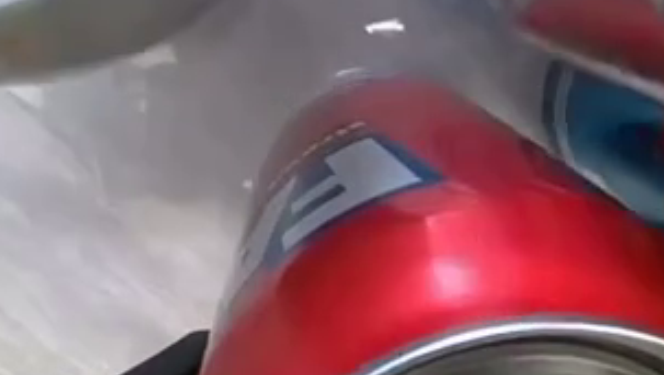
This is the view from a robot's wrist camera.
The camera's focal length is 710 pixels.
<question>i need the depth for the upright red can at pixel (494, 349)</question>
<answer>2.6 inches</answer>
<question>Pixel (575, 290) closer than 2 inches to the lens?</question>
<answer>no</answer>
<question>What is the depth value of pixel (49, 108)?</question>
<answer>6.9 inches</answer>
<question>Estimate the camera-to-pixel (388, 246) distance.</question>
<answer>3.0 inches</answer>
